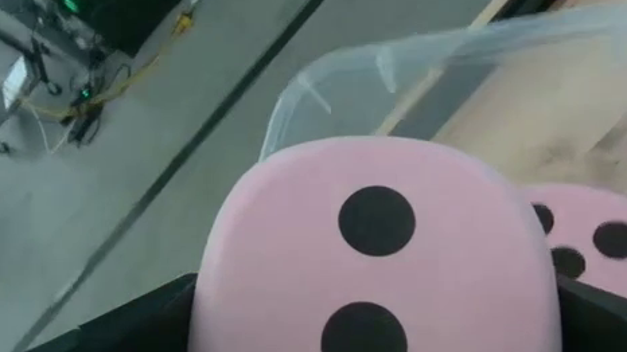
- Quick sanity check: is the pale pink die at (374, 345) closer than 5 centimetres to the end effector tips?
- Yes
